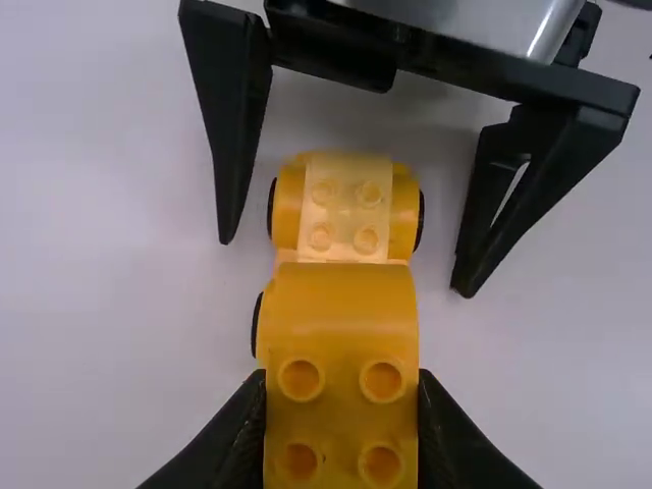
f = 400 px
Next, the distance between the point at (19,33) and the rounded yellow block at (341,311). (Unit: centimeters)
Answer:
Approximately 22.9 cm.
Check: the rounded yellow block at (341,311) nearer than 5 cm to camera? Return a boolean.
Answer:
False
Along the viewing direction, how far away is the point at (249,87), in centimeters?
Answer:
Approximately 12.3 cm.
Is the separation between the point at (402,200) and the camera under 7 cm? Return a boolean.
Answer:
False
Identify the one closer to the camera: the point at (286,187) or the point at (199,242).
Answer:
The point at (286,187).
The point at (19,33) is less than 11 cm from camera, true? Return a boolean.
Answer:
False
